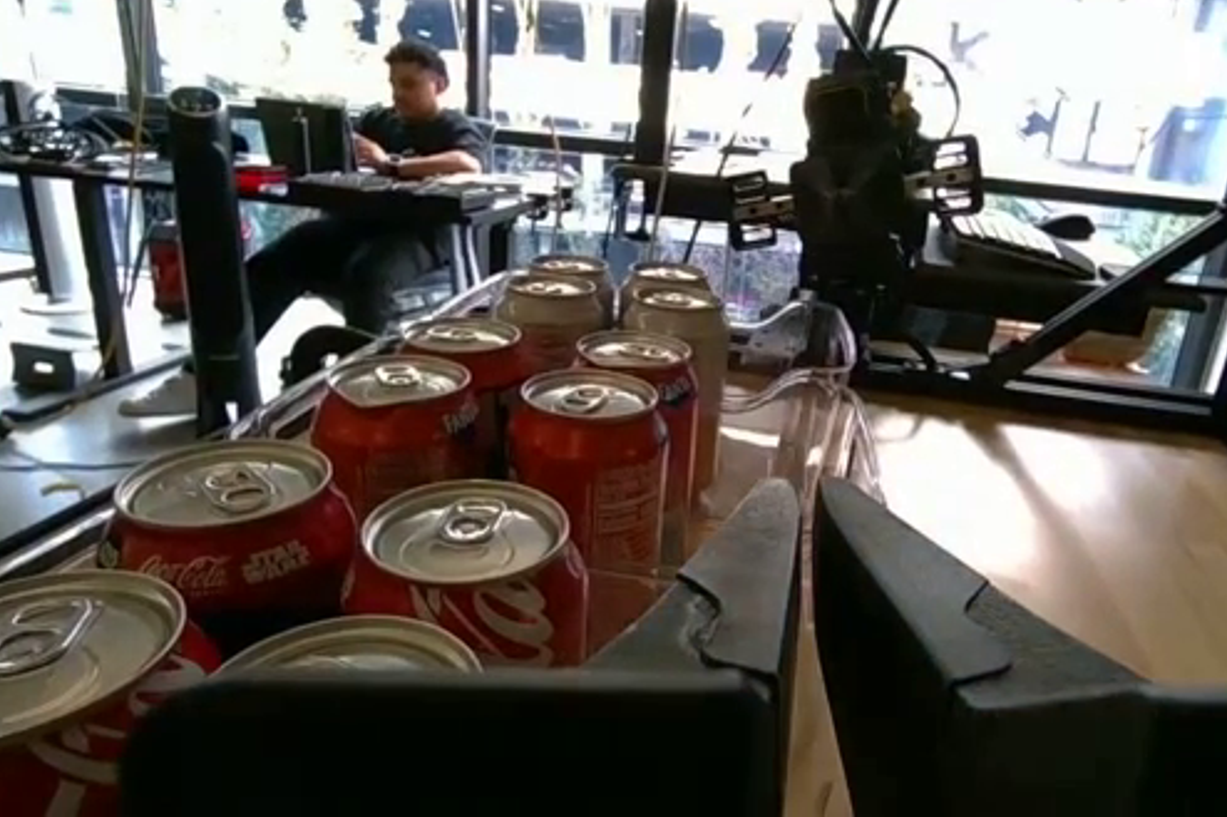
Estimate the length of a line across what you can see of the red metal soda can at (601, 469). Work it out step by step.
Real size ≈ 5.8 cm
Opposite edges: (512, 461), (663, 475)
Size in the image = √((663 - 512)² + (475 - 461)²) = 152 px
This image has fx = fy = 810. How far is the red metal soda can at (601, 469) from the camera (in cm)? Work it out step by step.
Depth = focal length · real size / size in the image = 810 · 5.8 / 152 = 30.9 cm
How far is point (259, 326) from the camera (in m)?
2.521
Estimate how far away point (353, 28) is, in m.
2.989
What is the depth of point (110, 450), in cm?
241.3
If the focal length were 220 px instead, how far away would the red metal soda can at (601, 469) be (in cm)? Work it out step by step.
Depth = focal length · real size / size in the image = 220 · 5.8 / 152 = 8.4 cm
